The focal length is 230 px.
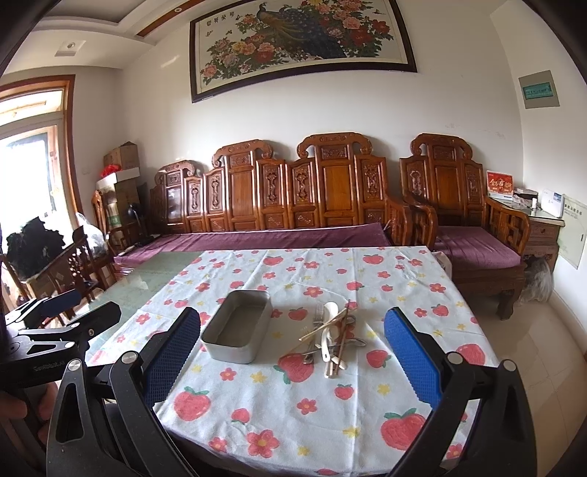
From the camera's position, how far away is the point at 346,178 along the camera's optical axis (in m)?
1.45

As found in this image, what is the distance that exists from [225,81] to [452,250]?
1.94m

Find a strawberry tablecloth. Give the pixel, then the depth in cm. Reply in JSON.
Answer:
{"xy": [301, 396], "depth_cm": 34.2}

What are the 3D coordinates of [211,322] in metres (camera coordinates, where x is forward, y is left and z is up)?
(0.493, 0.191, -0.177)

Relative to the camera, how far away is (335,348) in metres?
0.44

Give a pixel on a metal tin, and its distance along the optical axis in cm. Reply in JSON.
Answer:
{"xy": [237, 332], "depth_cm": 52.0}

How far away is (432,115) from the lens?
1.18 metres

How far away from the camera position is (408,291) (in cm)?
58.4

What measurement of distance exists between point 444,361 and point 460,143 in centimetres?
177.1

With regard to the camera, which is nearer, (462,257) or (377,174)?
(462,257)

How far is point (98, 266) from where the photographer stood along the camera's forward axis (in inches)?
54.94

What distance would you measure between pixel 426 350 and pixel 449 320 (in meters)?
0.52

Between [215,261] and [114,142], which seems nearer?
[215,261]

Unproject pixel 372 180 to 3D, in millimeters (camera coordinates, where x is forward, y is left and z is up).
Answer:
(1405, -537, 450)

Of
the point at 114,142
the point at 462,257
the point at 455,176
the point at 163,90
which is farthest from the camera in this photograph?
the point at 114,142

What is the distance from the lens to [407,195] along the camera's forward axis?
1316 millimetres

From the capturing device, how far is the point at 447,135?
3.857 ft

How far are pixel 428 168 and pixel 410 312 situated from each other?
1.23 m

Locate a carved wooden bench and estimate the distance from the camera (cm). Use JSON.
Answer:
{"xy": [294, 195], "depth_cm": 155.6}

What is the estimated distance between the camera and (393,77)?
1145mm
